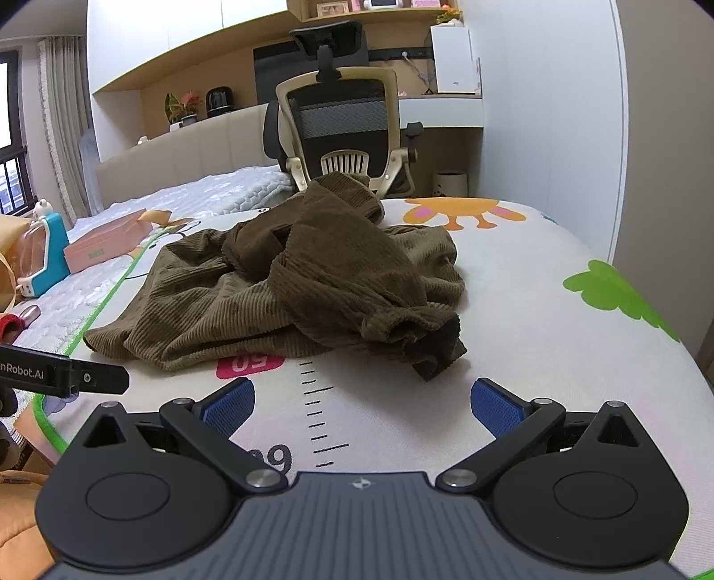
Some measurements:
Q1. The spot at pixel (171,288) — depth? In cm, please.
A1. 28.3 centimeters.

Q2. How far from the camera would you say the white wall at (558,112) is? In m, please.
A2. Estimated at 0.702 meters.

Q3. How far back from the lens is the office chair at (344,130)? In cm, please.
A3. Maybe 118.3 centimeters.

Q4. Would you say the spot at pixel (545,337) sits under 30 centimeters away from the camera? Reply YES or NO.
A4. YES.

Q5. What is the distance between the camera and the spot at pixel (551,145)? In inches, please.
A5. Somewhere near 31.6 inches.

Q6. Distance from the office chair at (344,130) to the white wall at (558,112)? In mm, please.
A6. I'd say 800 millimeters.

